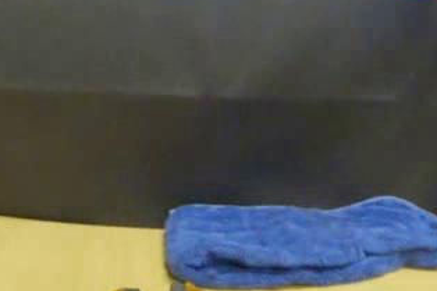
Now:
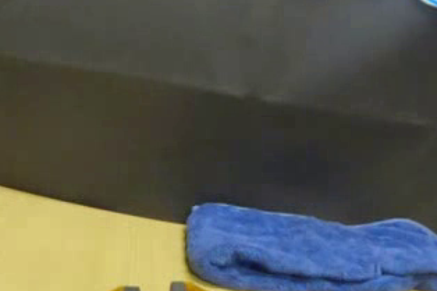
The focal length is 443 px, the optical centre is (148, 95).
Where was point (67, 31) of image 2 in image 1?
[19, 54]
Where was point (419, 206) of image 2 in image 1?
[399, 182]
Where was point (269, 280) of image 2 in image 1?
[248, 275]
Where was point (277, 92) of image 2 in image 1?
[235, 88]
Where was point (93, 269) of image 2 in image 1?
[76, 282]
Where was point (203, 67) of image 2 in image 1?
[157, 73]
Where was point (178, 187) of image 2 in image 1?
[156, 192]
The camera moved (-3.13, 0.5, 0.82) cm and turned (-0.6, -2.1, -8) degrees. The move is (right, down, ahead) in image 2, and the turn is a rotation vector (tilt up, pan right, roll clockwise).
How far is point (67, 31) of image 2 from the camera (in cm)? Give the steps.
In image 1: (19, 54)
Lens distortion: too large to triangulate
Depth ≈ 51.7 cm
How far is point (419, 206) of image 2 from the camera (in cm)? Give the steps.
In image 1: (399, 182)
Lens distortion: too large to triangulate
Depth ≈ 55.9 cm
